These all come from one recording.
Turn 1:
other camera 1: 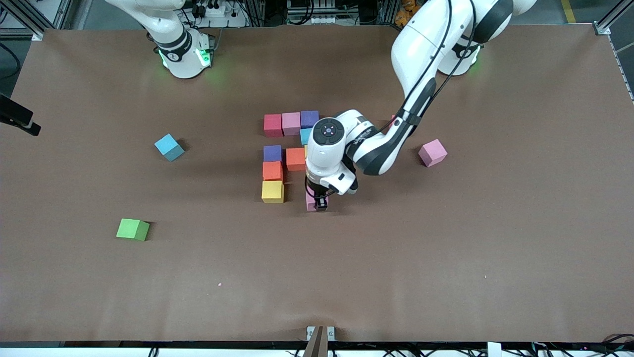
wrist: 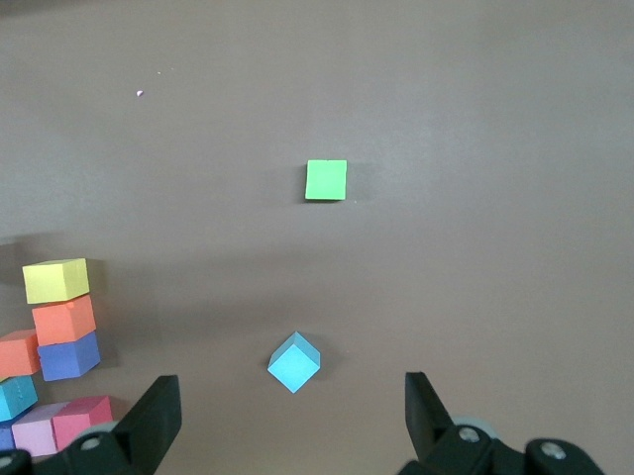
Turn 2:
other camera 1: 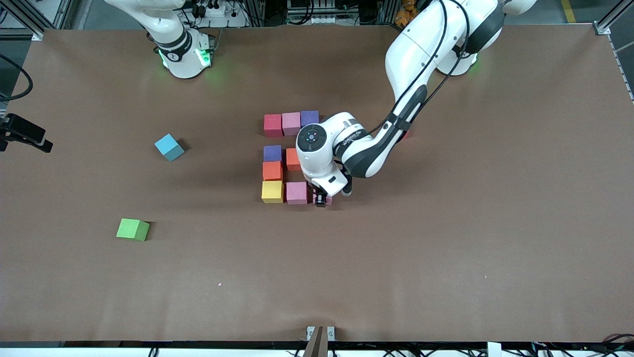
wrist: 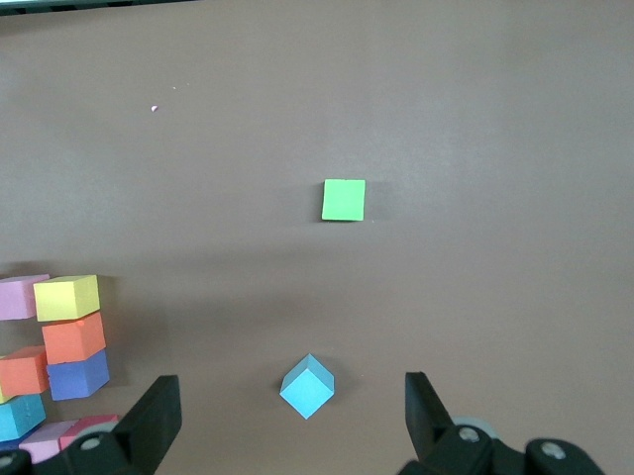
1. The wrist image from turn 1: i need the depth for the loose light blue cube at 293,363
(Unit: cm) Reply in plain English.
The camera is 60.6 cm from the loose light blue cube at 293,363.
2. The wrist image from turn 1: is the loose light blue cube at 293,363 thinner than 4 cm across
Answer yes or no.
no
